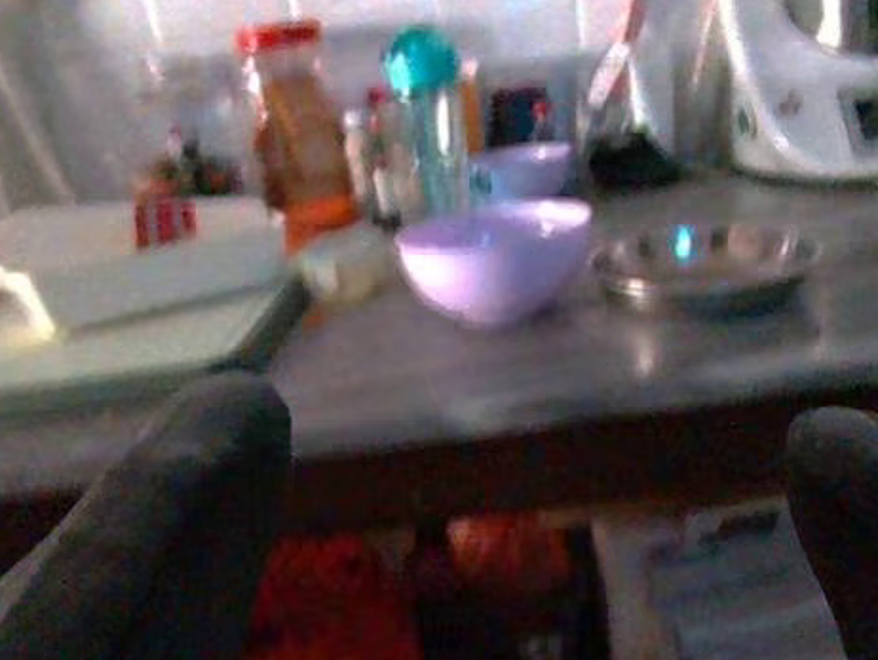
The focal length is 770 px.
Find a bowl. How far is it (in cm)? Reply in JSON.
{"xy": [487, 267], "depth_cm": 47.5}
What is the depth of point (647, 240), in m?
0.559
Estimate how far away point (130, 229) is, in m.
0.613
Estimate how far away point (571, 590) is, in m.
1.046
